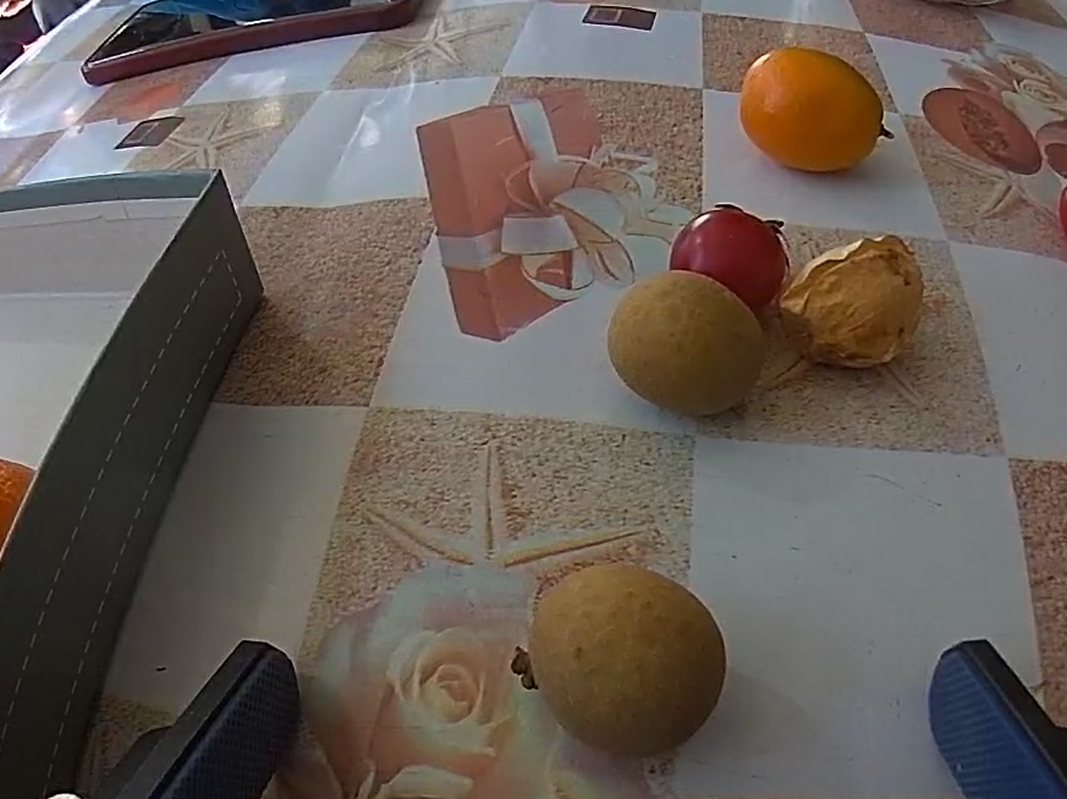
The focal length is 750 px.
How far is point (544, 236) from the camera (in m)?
0.170
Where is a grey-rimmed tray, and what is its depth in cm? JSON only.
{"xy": [117, 461], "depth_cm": 11.0}
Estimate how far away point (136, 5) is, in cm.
30.0
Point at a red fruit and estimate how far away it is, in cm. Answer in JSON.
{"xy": [731, 253], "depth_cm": 14.1}
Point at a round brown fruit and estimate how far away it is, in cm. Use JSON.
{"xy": [627, 659], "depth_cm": 9.2}
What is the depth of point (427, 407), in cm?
14.1
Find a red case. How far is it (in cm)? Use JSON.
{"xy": [264, 15], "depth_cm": 25.1}
